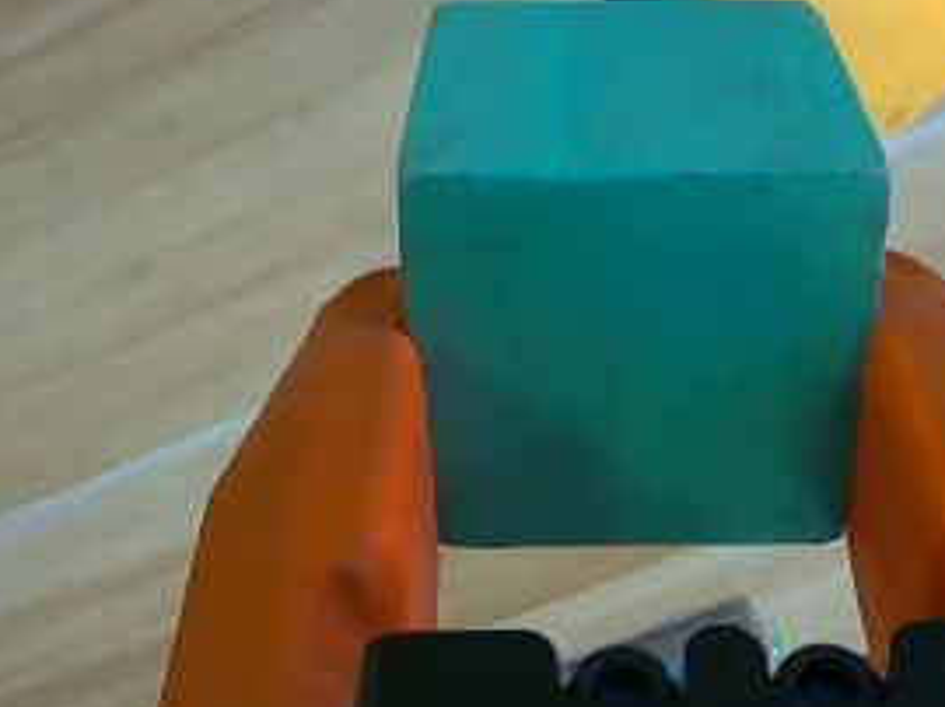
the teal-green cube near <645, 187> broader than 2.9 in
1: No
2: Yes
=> 1
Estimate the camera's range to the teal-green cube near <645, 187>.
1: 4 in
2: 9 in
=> 1
